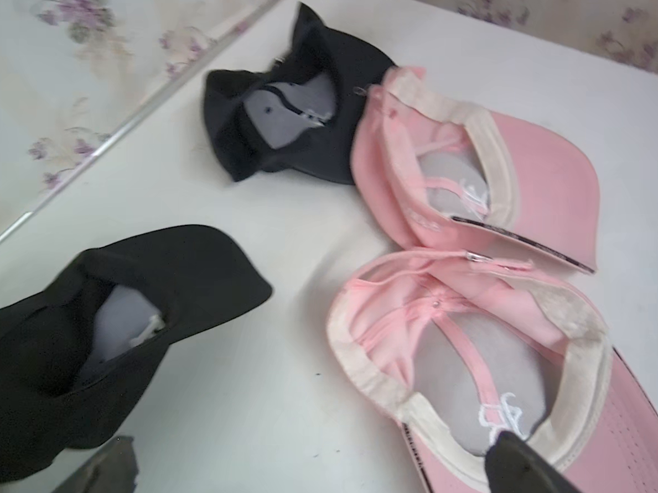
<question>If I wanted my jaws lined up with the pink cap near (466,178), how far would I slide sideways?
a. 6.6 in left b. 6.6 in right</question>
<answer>b</answer>
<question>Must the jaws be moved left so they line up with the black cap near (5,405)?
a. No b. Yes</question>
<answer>b</answer>
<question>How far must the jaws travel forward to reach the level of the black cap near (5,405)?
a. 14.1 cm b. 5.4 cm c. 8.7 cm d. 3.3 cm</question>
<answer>c</answer>
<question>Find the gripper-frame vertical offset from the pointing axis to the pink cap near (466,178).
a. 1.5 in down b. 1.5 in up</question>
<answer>a</answer>
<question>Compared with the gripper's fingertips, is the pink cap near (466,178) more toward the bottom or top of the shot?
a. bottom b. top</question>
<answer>b</answer>
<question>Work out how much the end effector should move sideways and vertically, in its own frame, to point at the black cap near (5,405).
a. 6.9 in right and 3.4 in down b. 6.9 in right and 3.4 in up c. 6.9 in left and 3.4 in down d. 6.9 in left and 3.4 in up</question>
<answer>c</answer>
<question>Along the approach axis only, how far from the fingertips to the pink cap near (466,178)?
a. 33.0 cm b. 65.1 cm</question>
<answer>a</answer>
